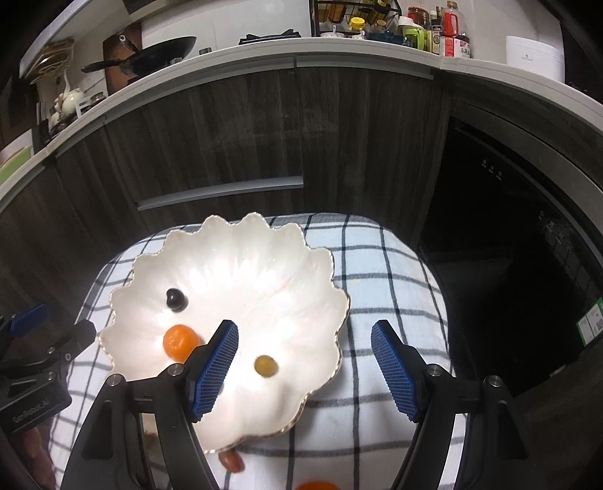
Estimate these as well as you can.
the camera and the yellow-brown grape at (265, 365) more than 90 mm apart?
Yes.
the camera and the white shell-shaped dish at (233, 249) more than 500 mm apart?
No.
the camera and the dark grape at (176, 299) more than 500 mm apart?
No.
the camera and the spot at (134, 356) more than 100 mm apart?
Yes.
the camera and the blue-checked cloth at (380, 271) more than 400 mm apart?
No.
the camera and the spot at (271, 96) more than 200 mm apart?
Yes.
